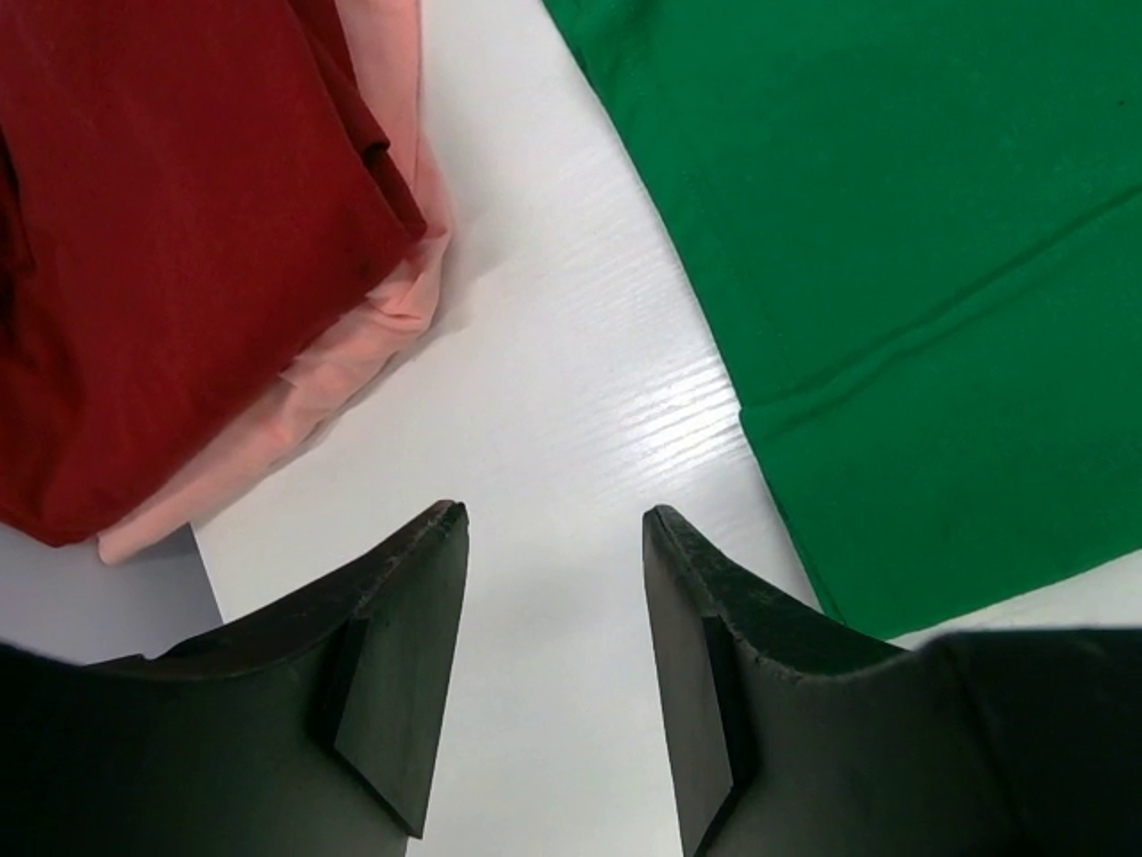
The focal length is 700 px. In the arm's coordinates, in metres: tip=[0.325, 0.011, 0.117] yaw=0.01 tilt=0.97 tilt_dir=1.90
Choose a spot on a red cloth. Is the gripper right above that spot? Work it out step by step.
Red cloth: at (204, 195)
Going straight down, the gripper lands at: (684, 487)
Error right in the picture ~ -0.148 m
Error up in the picture ~ 0.101 m
Picture right, in the arm's axes = (cos(yaw), sin(yaw)) = (cos(0.01), sin(0.01)) = (1.000, 0.010)
Picture up, in the arm's axes = (-sin(yaw), cos(yaw)) = (-0.010, 1.000)
Move = error right * picture right + error up * picture up = -0.148 * (1.000, 0.010) + 0.101 * (-0.010, 1.000) = (-0.149, 0.100) m
Target = tip + move = (0.325, 0.011) + (-0.149, 0.100) = (0.176, 0.111) m
Distance to move = sqrt((-0.149)**2 + 0.100**2) = 0.179 m
Lined up (within 0.02 m)? 0.179 >= 0.02, so no
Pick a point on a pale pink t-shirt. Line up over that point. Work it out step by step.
Pale pink t-shirt: at (350, 352)
Going straight down, the gripper lands at: (684, 487)
Error right in the picture ~ -0.123 m
Error up in the picture ~ 0.050 m
Picture right, in the arm's axes = (cos(yaw), sin(yaw)) = (cos(0.01), sin(0.01)) = (1.000, 0.010)
Picture up, in the arm's axes = (-sin(yaw), cos(yaw)) = (-0.010, 1.000)
Move = error right * picture right + error up * picture up = -0.123 * (1.000, 0.010) + 0.050 * (-0.010, 1.000) = (-0.123, 0.049) m
Target = tip + move = (0.325, 0.011) + (-0.123, 0.049) = (0.202, 0.060) m
Distance to move = sqrt((-0.123)**2 + 0.049**2) = 0.132 m
Lined up before moving (within 0.02 m)? 0.132 >= 0.02, so no
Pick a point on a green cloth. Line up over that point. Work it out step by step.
Green cloth: at (894, 186)
Going straight down, the gripper lands at: (684, 487)
Error right in the picture ~ 0.068 m
Error up in the picture ~ 0.093 m
Picture right, in the arm's axes = (cos(yaw), sin(yaw)) = (cos(0.01), sin(0.01)) = (1.000, 0.010)
Picture up, in the arm's axes = (-sin(yaw), cos(yaw)) = (-0.010, 1.000)
Move = error right * picture right + error up * picture up = 0.068 * (1.000, 0.010) + 0.093 * (-0.010, 1.000) = (0.067, 0.094) m
Target = tip + move = (0.325, 0.011) + (0.067, 0.094) = (0.392, 0.105) m
Distance to move = sqrt(0.067**2 + 0.094**2) = 0.115 m
Lined up before moving (within 0.02 m)? 0.115 >= 0.02, so no
